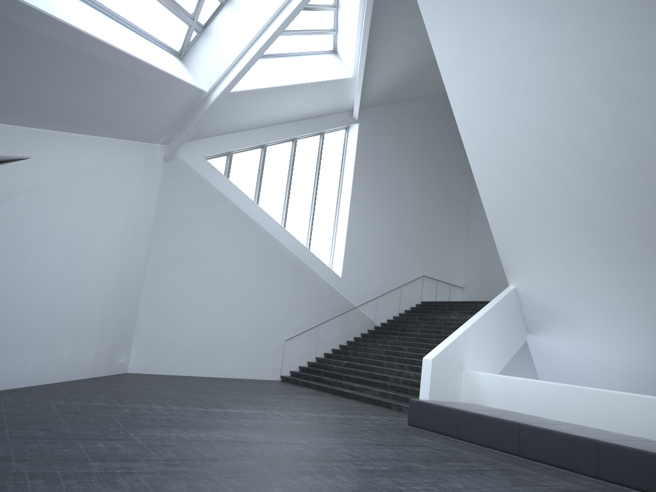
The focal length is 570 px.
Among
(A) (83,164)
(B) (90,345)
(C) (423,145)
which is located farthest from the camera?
(C) (423,145)

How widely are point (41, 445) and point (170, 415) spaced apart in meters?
2.91

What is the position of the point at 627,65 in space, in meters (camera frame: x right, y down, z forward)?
(5.03, -3.03, 9.54)

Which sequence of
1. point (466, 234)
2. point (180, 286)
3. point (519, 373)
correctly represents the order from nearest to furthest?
point (180, 286), point (519, 373), point (466, 234)

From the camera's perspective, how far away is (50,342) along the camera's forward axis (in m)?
10.2

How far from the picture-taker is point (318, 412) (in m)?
10.8

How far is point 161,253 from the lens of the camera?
1507 cm

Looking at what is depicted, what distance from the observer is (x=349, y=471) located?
6064mm

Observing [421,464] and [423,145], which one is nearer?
[421,464]

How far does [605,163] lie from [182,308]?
1091cm

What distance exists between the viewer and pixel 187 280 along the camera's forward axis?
15.6 metres

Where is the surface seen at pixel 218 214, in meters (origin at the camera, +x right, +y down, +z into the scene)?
(-3.17, -0.90, 16.47)

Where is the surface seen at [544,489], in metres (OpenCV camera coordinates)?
(2.42, 2.72, 6.33)

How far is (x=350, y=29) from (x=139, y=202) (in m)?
7.58

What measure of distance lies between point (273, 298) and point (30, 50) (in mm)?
11533

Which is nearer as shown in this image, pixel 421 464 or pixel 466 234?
pixel 421 464

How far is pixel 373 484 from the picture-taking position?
18.3 ft

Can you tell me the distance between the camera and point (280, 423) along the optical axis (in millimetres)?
8930

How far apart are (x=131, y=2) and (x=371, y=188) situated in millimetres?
12830

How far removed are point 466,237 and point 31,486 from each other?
24.5 metres

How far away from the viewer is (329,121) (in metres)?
20.1

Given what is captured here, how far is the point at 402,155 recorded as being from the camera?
2332cm

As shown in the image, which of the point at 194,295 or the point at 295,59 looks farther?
the point at 295,59
